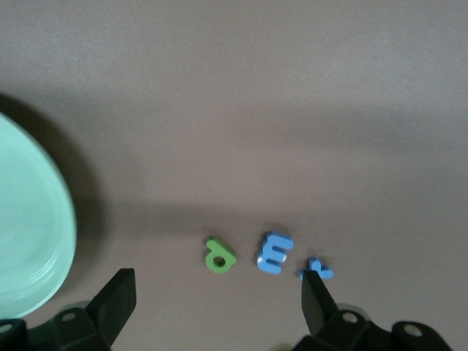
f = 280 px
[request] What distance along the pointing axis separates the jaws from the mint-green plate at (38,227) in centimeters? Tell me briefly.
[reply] Something like 6.9cm.
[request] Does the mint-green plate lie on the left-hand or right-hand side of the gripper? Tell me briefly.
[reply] Left, I think.
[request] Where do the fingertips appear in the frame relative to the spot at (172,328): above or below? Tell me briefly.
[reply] The fingertips appear above the spot at (172,328) in the frame.
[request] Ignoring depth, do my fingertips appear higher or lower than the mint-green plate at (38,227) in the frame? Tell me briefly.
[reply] In the frame, the fingertips appear lower than the mint-green plate at (38,227).
